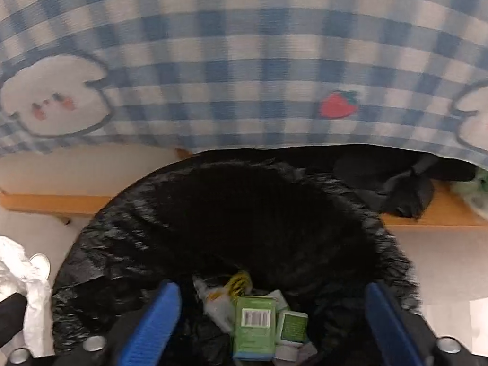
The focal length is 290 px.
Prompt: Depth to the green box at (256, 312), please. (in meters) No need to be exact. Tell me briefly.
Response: The distance from the camera to the green box at (256, 312) is 0.36 meters.

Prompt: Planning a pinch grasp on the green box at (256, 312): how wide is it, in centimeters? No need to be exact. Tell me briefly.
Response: The physical width of the green box at (256, 312) comes out to 5 centimeters.

